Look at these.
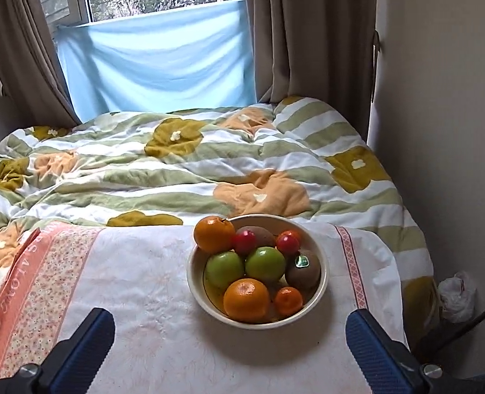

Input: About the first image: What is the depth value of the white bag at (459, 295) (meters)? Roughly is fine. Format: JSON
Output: {"estimate_m": 0.59}
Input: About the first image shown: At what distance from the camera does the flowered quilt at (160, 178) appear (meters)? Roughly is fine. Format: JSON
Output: {"estimate_m": 0.91}
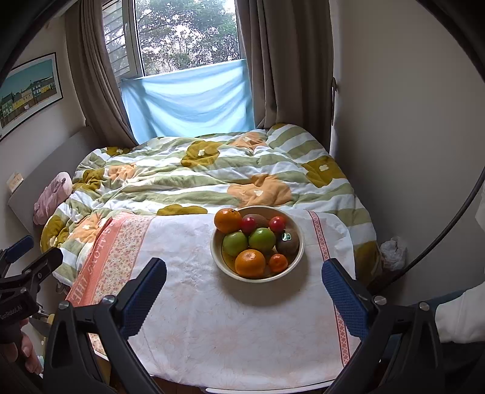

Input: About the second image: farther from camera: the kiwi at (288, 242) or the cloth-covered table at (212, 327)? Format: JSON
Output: {"estimate": "kiwi"}
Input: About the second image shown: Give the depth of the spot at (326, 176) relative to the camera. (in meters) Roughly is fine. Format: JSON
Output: {"estimate_m": 0.82}
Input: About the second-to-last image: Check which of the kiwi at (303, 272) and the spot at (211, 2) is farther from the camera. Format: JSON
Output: {"estimate": "spot at (211, 2)"}
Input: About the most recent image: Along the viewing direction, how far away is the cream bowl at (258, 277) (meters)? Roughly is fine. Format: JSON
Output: {"estimate_m": 0.33}
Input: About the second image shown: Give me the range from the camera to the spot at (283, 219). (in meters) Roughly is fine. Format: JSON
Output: {"estimate_m": 0.41}
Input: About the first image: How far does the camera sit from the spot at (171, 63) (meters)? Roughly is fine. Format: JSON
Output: {"estimate_m": 1.40}
